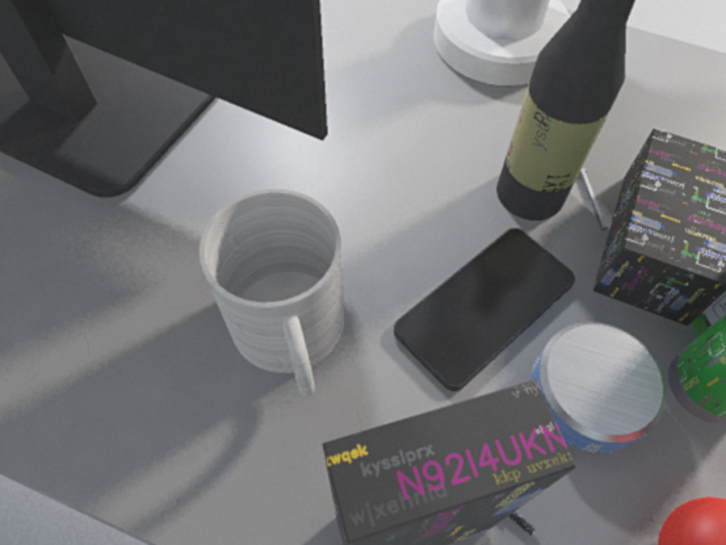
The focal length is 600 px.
Question: How do the box at (441, 474) and the bottle at (573, 88) compare, which is closer to the camera?
Answer: the box

Question: Is the point at (625, 413) or the point at (592, 230) the nearer one?
Answer: the point at (625, 413)

Question: Does the gap between the lens and the can at (600, 386) exceed 0.6 m?
Answer: no

Question: The point at (50, 131) — depth?
Answer: about 0.535 m

Question: closer one? the point at (504, 214) / the point at (230, 75)
Answer: the point at (230, 75)

